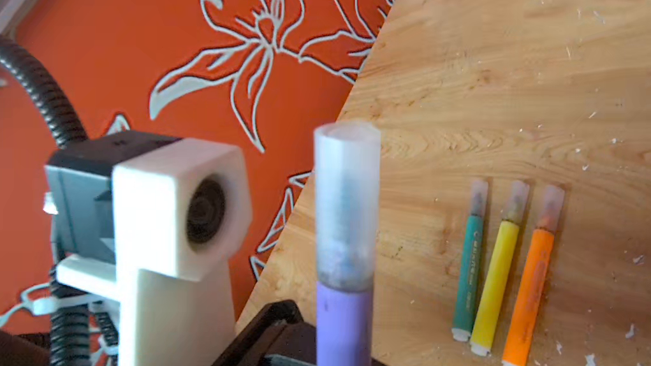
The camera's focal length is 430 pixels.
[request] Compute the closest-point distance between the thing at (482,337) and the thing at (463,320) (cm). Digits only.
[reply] 1.0
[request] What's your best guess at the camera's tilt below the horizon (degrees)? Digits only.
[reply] 27
